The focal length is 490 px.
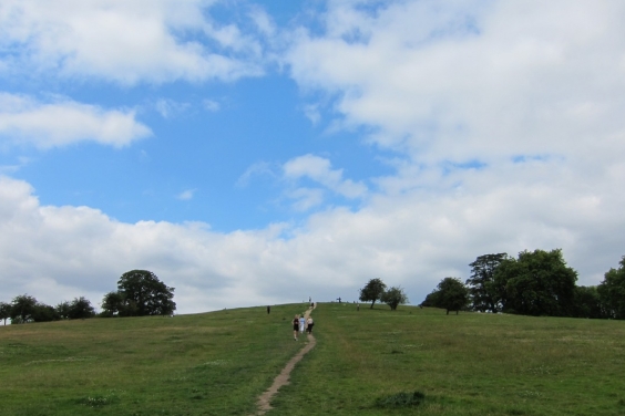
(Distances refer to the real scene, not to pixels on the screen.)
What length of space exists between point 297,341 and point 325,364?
1649 centimetres

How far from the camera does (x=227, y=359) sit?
33.8 m

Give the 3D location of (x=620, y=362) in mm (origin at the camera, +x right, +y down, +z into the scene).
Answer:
(16802, 8477, 27009)

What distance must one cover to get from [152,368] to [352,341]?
20382 millimetres

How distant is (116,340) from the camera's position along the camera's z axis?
5217 centimetres

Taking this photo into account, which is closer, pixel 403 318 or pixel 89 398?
pixel 89 398

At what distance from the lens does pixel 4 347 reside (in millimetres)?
43379

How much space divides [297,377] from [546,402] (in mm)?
11400

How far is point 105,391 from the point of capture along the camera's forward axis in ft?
68.5

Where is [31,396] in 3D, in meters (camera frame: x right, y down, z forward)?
(-11.30, 7.62, 19.65)

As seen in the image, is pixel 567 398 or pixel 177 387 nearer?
pixel 567 398

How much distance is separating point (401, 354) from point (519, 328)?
77.9ft

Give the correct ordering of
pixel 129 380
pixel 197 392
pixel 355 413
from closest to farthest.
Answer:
pixel 355 413, pixel 197 392, pixel 129 380

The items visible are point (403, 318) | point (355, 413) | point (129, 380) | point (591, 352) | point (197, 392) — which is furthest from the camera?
point (403, 318)

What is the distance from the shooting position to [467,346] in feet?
121

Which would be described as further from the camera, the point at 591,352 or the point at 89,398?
the point at 591,352

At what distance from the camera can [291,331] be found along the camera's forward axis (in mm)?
57899

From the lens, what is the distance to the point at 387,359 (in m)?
31.9

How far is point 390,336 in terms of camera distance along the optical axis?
157 feet

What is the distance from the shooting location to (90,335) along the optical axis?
57.9 meters

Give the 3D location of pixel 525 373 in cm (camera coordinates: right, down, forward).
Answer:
(1082, 843, 2502)

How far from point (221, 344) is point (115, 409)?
29.0 metres

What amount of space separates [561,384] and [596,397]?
312 cm
